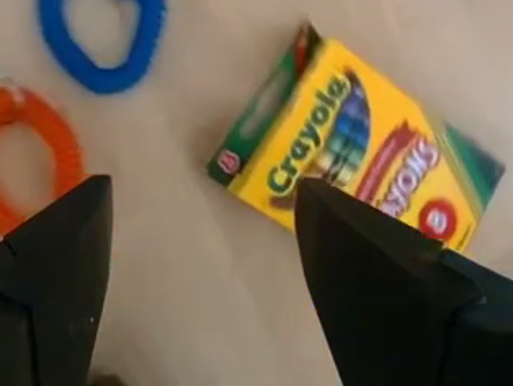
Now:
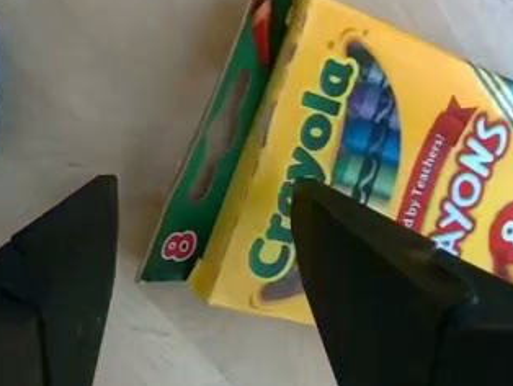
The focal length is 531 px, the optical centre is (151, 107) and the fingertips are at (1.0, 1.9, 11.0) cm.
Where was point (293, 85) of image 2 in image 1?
[311, 85]
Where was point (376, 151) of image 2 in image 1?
[353, 137]
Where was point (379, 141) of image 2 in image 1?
[356, 131]
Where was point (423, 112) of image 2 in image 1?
[386, 122]
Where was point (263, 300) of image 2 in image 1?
[271, 206]
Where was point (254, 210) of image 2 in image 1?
[276, 149]
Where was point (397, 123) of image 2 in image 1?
[369, 124]
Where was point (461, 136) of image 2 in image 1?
[407, 145]
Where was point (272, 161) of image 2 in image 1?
[292, 125]
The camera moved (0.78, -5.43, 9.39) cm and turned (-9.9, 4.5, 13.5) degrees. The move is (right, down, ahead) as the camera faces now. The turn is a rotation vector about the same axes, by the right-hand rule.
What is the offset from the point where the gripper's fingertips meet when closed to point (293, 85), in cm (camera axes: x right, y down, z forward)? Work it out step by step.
Match in image 1: (311, 85)
Lens distortion: small
With the camera's turn undone = (311, 85) rotated by (9.9, -4.5, -13.5) degrees = (250, -39)
Parallax in y = -39 - 85 = -124 px
Pixels from centre = -39 - 107 = -146 px
Depth = (focal length × move down - pixels from centre × move ahead) / parallax = (531 × (-5.43) - (-146) × 9.39) / (-124) = (-2883.33 - (-1370.94)) / (-124) = -1512.39 / (-124) = 12.2 cm
Right of the camera = (x - centre x) × depth / focal length = (293 - 151) × 12.2 / 531 = 3.3 cm
Down from the camera = (y - centre y) × depth / focal length = (85 - 107) × 12.2 / 531 = -0.5 cm
Offset = (right, down, depth) - fingertips = (3.3, -0.5, 12.2) - (1.0, 1.9, 11.0) = (2.3, -2.4, 1.2) cm
Between the fingers? no
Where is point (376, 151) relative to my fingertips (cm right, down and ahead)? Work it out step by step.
Match in image 1: (353, 137)
Lens distortion: small
With the camera's turn undone = (353, 137) rotated by (9.9, -4.5, -13.5) degrees = (300, 3)
Parallax in y = 3 - 151 = -148 px
Pixels from centre = 3 - 107 = -104 px
Depth = (focal length × move down - pixels from centre × move ahead) / parallax = (531 × (-5.43) - (-104) × 9.39) / (-148) = (-2883.33 - (-976.56)) / (-148) = -1906.77 / (-148) = 12.9 cm
Right of the camera = (x - centre x) × depth / focal length = (376 - 151) × 12.9 / 531 = 5.5 cm
Down from the camera = (y - centre y) × depth / focal length = (151 - 107) × 12.9 / 531 = 1.1 cm
Offset = (right, down, depth) - fingertips = (5.5, 1.1, 12.9) - (1.0, 1.9, 11.0) = (4.5, -0.8, 1.9) cm
Between the fingers? no
